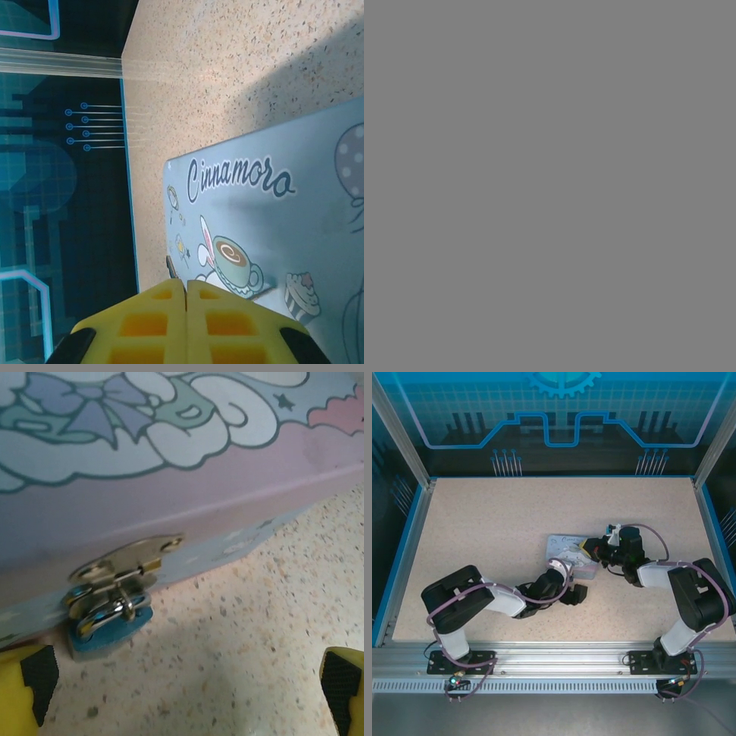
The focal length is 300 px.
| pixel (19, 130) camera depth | 705 millimetres |
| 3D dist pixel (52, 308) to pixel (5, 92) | 520 millimetres |
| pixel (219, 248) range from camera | 132 millimetres |
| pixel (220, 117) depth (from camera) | 279 millimetres |
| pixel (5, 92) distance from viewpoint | 703 millimetres |
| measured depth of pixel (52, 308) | 685 millimetres |
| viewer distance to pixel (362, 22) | 143 millimetres |
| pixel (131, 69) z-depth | 625 millimetres |
